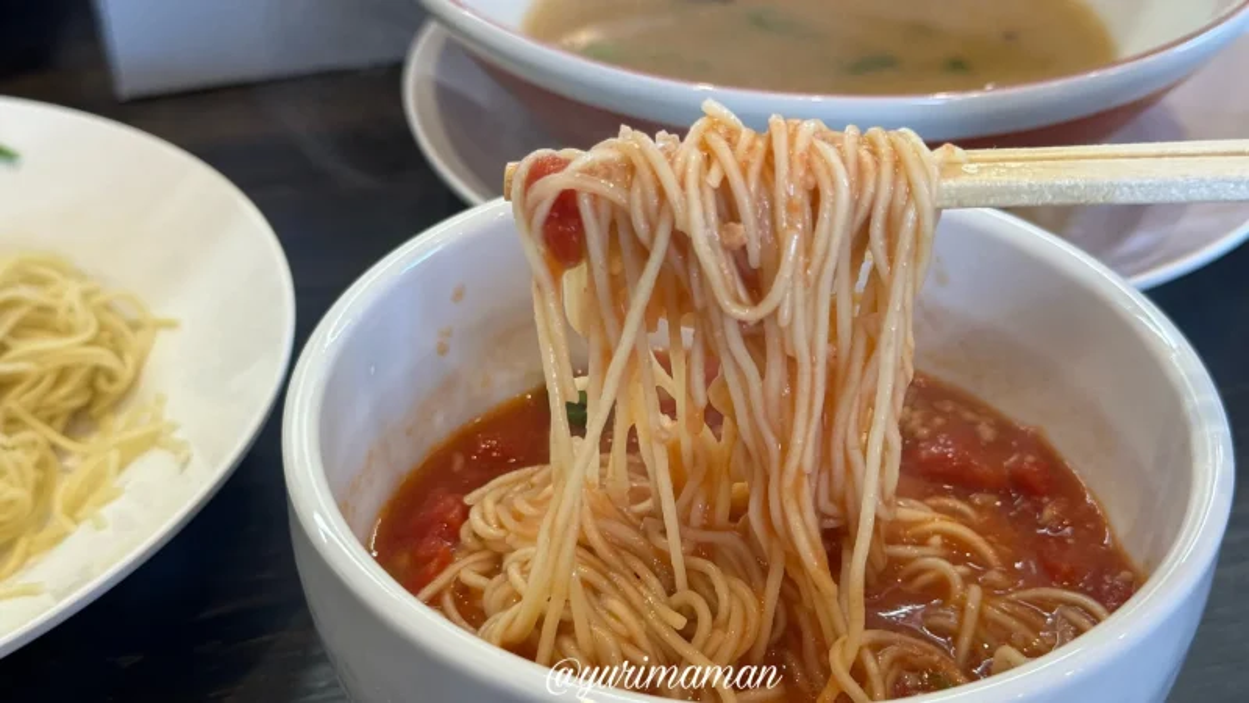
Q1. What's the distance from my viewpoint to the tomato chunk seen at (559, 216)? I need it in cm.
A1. Approx. 26.7 centimeters

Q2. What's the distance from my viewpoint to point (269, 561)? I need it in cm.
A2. Approx. 33.4 centimeters

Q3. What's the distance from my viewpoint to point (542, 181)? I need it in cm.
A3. Approx. 26.2 centimeters

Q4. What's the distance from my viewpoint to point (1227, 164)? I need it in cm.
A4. Approx. 25.9 centimeters

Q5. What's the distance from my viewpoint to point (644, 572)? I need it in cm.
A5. Approx. 29.2 centimeters

